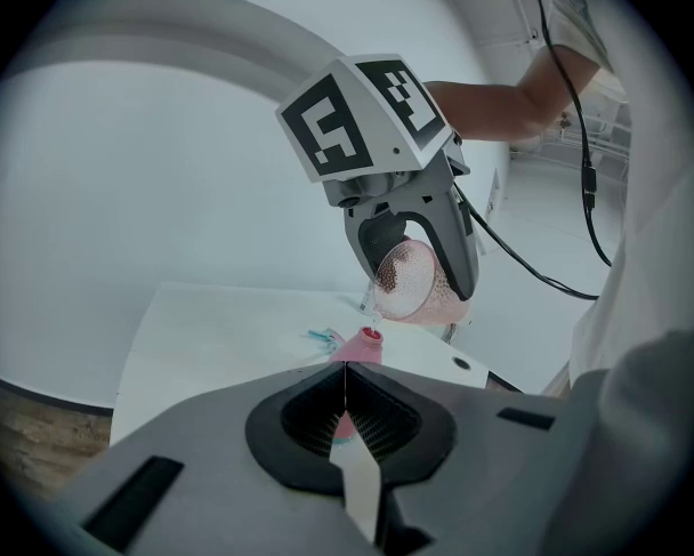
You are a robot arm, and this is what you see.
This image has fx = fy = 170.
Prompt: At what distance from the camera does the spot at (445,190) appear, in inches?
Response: 3.7

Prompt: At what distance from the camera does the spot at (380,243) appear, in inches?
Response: 7.1

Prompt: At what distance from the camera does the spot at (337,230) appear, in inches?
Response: 25.8

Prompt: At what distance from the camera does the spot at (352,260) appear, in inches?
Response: 29.8

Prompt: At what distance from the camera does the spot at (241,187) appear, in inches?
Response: 16.1

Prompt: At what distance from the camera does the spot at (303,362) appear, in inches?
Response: 11.4

